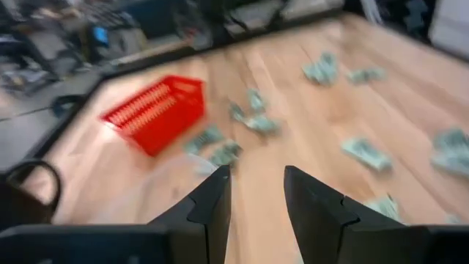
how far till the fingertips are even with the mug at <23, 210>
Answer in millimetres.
Roughly 110 millimetres ahead of the tips.
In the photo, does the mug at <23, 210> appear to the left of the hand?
yes
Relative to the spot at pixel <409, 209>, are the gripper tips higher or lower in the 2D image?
In the 2D image, the gripper tips appear higher than the spot at pixel <409, 209>.
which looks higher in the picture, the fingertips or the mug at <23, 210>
In the picture, the fingertips appear higher than the mug at <23, 210>.
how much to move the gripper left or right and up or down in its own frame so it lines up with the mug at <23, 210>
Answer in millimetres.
Shift 237 millimetres left and 106 millimetres down.
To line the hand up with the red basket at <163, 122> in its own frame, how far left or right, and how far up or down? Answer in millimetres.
Move 120 millimetres left and 48 millimetres down.
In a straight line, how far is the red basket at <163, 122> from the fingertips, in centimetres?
Looks like 27.4 centimetres.
